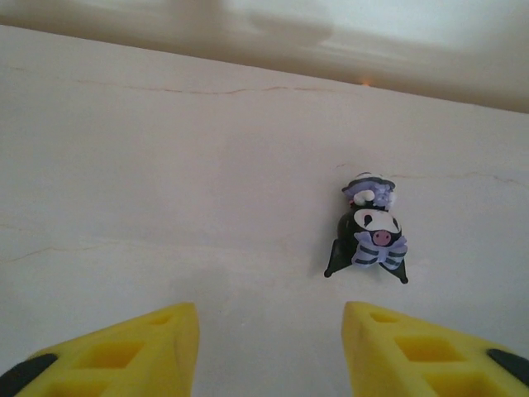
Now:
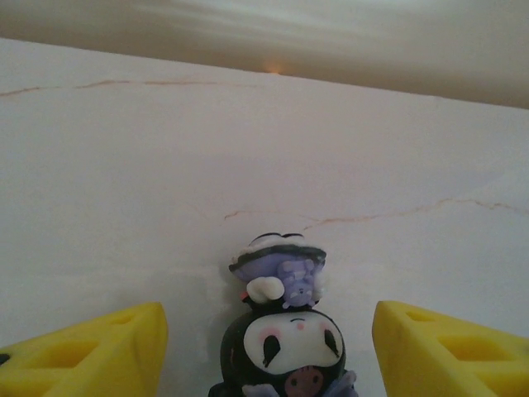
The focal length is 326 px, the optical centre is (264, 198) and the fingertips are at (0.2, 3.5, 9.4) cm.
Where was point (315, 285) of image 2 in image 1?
[389, 197]
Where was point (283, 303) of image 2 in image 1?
[373, 203]
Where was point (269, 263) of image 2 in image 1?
[366, 185]
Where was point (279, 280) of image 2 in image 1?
[372, 192]
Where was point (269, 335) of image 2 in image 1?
[367, 214]
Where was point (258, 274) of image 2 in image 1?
[360, 189]
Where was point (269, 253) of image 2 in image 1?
[366, 180]
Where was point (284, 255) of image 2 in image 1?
[374, 182]
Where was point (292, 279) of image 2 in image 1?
[378, 192]
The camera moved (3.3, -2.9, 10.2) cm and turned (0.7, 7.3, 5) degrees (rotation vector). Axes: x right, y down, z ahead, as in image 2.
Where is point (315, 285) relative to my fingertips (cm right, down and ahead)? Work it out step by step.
Same point in image 1: (389, 197)
Lens distortion: small
Without the rotation = (389, 197) rotated by (-0.7, -7.3, -5) degrees = (343, 192)
Parallax in y = 192 - 285 = -93 px
Pixels from centre = 192 - 198 = -6 px
Depth = (focal length · move down - pixels from centre · move ahead) / parallax = (326 · (-2.9) - (-6) · 10.2) / (-93) = (-945.4 - (-61.2)) / (-93) = -884.2 / (-93) = 9.5 cm
Right of the camera = (x - centre x) · depth / focal length = (315 - 264) · 9.5 / 326 = 1.5 cm
Down from the camera = (y - centre y) · depth / focal length = (285 - 198) · 9.5 / 326 = 2.5 cm
Offset = (right, down, depth) - fingertips = (1.5, 2.5, 9.5) - (0.2, 3.5, 9.4) = (1.3, -1.0, 0.1) cm
Between the fingers? maybe
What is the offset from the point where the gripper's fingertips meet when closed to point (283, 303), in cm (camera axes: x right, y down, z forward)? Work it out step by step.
Same point in image 1: (373, 203)
Lens distortion: small
Without the rotation = (373, 203) rotated by (-0.7, -7.3, -5) degrees = (329, 199)
Parallax in y = 199 - 303 = -104 px
Pixels from centre = 199 - 198 = 1 px
Depth = (focal length · move down - pixels from centre · move ahead) / parallax = (326 · (-2.9) - 1 · 10.2) / (-104) = (-945.4 - 10.2) / (-104) = -955.6 / (-104) = 9.2 cm
Right of the camera = (x - centre x) · depth / focal length = (283 - 264) · 9.2 / 326 = 0.5 cm
Down from the camera = (y - centre y) · depth / focal length = (303 - 198) · 9.2 / 326 = 3.0 cm
Offset = (right, down, depth) - fingertips = (0.5, 3.0, 9.2) - (0.2, 3.5, 9.4) = (0.3, -0.5, -0.2) cm
Between the fingers? yes
